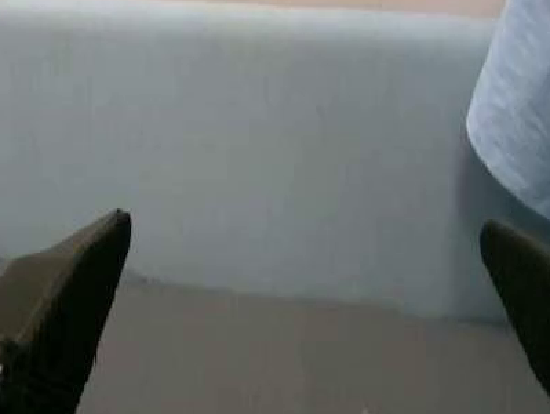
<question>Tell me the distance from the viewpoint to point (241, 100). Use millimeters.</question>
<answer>~708 mm.</answer>
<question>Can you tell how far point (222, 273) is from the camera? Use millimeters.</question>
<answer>~788 mm.</answer>
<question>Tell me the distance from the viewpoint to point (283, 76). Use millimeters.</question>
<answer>~692 mm.</answer>
